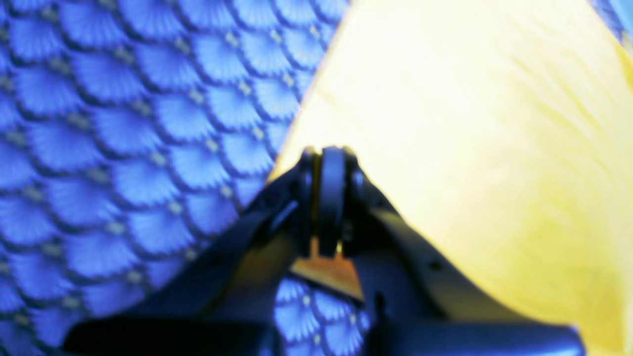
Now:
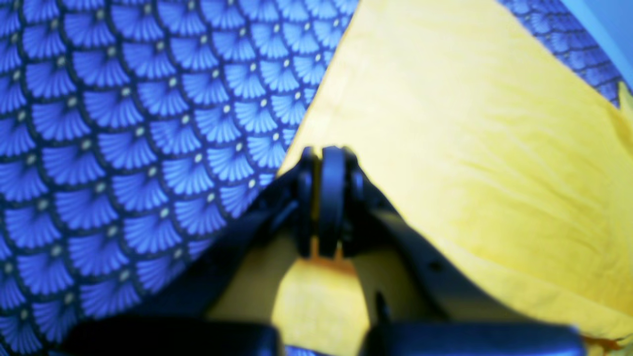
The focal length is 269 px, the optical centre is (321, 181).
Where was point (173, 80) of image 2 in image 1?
out of view
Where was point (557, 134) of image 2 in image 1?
[586, 57]
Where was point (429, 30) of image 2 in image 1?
out of view
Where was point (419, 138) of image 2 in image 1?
[468, 29]
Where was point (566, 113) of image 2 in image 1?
[595, 40]
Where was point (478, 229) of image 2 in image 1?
[513, 127]
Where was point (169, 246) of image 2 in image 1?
[235, 81]
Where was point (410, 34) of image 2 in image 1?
out of view
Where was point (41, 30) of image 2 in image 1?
out of view
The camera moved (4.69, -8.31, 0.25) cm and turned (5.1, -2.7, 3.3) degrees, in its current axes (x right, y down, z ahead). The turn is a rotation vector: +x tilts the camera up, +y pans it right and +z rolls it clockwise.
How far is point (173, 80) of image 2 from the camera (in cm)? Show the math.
Match in image 1: out of view, so can't triangulate
Depth by eye ≈ 18.0 cm
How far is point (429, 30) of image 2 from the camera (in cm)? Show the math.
Match in image 1: out of view, so can't triangulate
Depth by eye ≈ 26.6 cm
